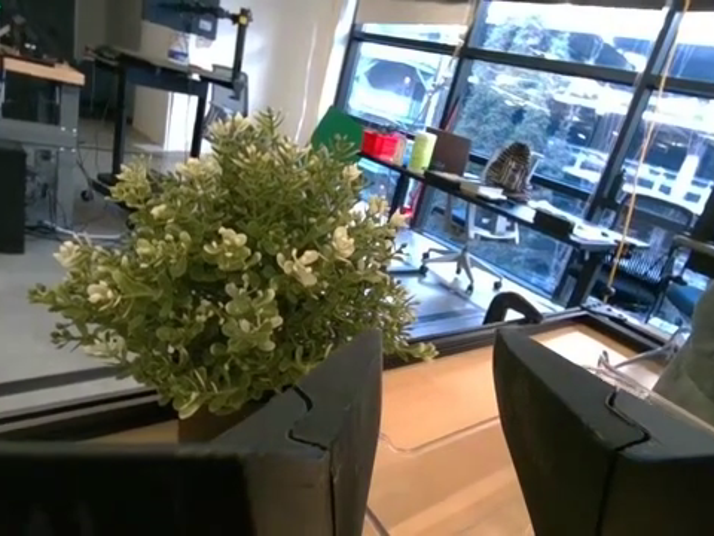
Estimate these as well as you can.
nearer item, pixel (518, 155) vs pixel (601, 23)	Pixel (518, 155).
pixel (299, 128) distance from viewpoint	5.08 meters.
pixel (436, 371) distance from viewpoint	0.51 meters.
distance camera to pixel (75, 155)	2.70 meters.
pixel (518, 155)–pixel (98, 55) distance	2.51 meters.
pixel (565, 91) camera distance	3.62 meters.
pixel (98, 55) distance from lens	2.91 meters.
